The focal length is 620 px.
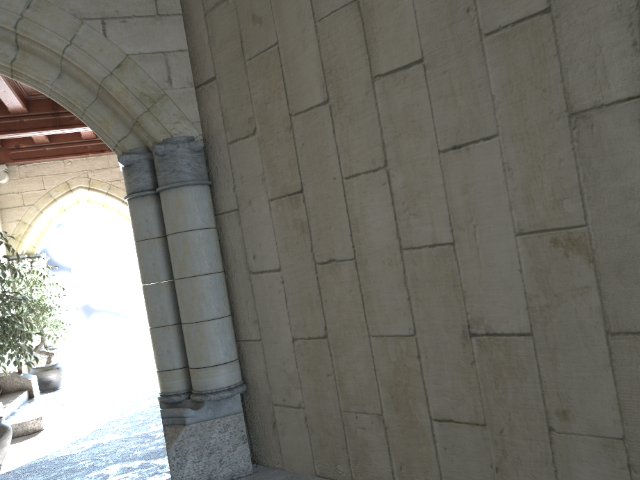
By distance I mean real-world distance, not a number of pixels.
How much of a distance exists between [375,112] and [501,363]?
1.08 m

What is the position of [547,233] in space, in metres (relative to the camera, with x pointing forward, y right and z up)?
(2.00, 0.74, 0.02)

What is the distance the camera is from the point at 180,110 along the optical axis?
320 cm

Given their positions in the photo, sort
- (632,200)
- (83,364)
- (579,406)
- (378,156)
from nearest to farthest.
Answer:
1. (632,200)
2. (579,406)
3. (378,156)
4. (83,364)

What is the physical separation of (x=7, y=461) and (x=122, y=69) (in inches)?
115

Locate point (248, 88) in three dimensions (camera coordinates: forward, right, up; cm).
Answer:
(301, -34, 73)

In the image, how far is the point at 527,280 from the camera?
2.06 meters

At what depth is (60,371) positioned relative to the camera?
291 inches

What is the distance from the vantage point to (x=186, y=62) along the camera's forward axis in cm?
322

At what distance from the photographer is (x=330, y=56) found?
103 inches

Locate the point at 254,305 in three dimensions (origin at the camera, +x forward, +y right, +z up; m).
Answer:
(3.16, -0.34, -0.33)

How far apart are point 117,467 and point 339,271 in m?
2.05

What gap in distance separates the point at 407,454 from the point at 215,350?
44.3 inches

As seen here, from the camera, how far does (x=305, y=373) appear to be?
115 inches

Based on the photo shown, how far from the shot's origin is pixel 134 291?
10.4m

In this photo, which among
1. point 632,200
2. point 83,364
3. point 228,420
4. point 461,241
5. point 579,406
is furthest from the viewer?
point 83,364

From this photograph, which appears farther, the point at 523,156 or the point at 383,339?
the point at 383,339

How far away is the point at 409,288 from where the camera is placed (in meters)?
2.43

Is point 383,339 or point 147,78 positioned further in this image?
point 147,78

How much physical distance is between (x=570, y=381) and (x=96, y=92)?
2612 mm

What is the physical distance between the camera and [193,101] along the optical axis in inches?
127

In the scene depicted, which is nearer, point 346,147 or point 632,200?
point 632,200

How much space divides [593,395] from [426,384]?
2.18ft
